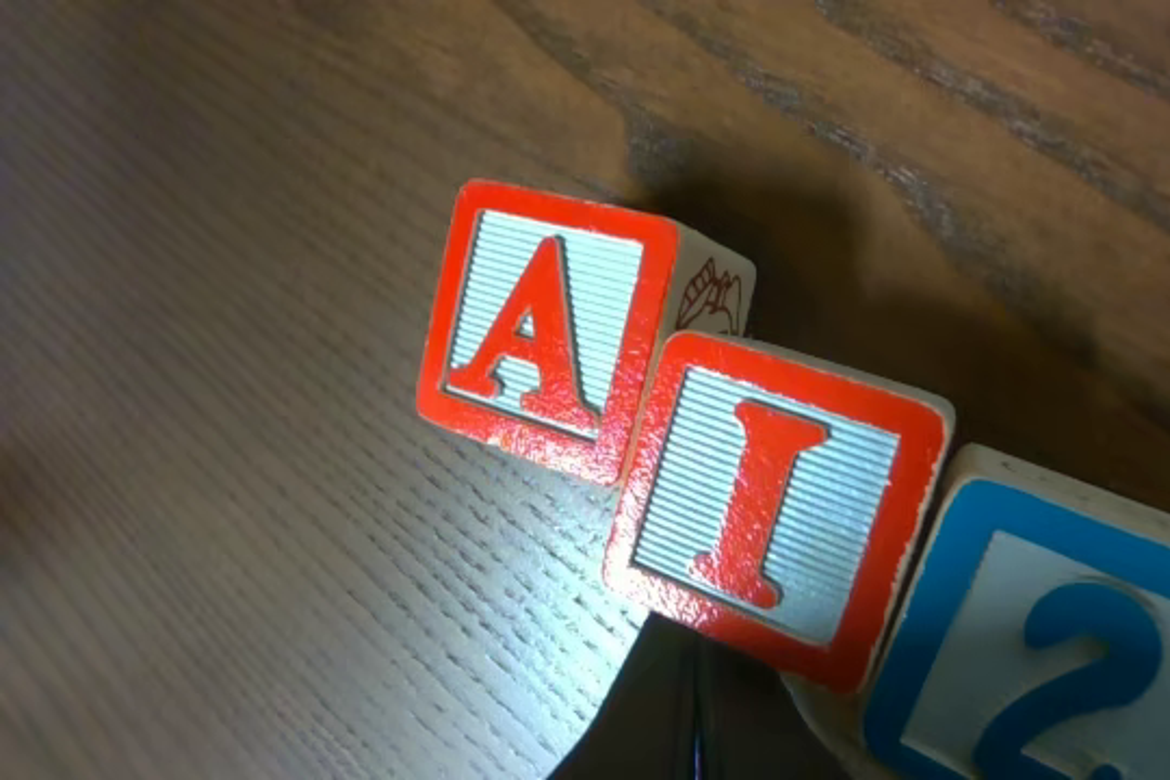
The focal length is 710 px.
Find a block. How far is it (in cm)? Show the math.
Pixel: (579, 278)
Opposite edges: (554, 466), (613, 208)
Span in the image = sqrt((613 - 554)^2 + (466 - 208)^2) = 265 px
Actual span ≈ 2.9 cm
Depth = focal length * actual span / span in the image = 710 * 2.9 / 265 = 7.8 cm
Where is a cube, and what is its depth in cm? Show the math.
Pixel: (791, 445)
Opposite edges: (729, 643), (814, 361)
Span in the image = sqrt((814 - 729)^2 + (643 - 361)^2) = 295 px
Actual span ≈ 3.0 cm
Depth = focal length * actual span / span in the image = 710 * 3.0 / 295 = 7.2 cm
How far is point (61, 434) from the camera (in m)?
0.162
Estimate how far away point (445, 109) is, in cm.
12.1
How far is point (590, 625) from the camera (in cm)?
11.2
